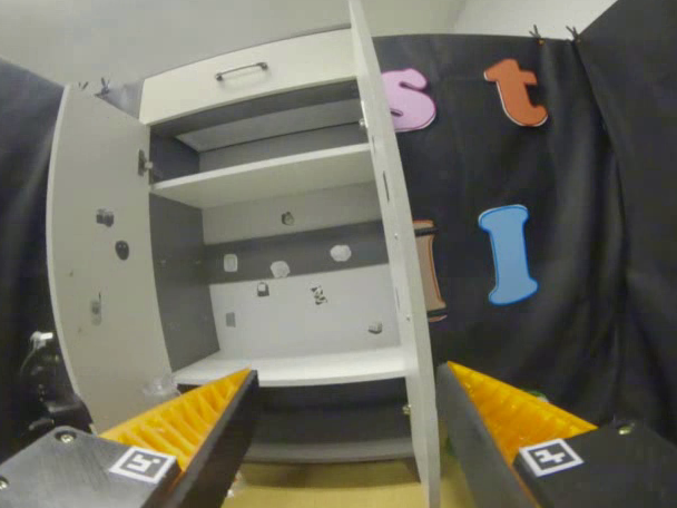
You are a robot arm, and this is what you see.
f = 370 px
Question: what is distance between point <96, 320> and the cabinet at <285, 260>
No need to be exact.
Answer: ~20 inches

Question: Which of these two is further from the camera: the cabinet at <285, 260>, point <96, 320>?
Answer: The cabinet at <285, 260>

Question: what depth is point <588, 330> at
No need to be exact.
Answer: ~35 inches

